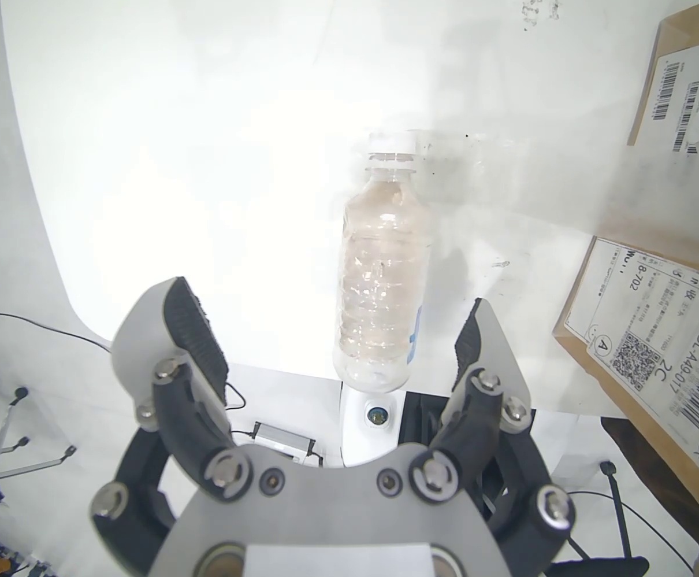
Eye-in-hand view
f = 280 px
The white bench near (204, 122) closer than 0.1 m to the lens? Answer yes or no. No.
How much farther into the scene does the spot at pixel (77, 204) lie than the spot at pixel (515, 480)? 0.154 m.
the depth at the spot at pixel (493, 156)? 0.194 m.
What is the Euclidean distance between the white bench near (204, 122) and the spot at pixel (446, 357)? 0.289 m.
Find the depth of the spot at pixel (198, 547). 0.047 m.
